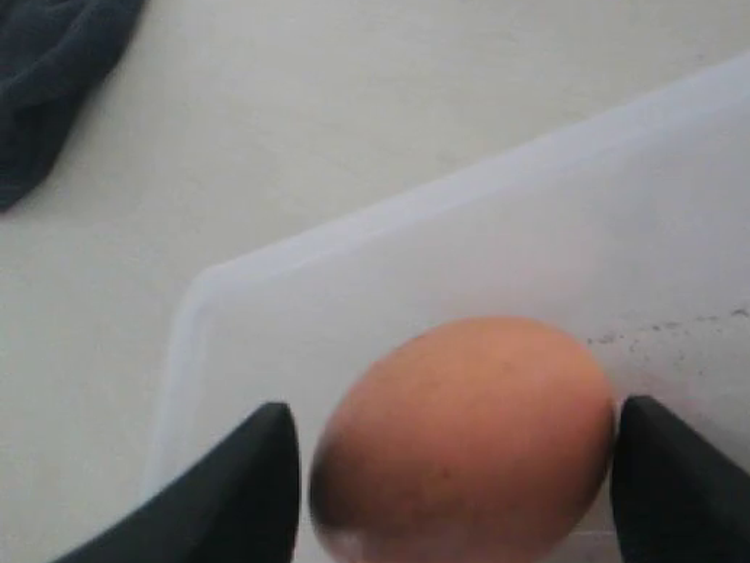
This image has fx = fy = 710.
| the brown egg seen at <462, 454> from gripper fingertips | 20 millimetres |
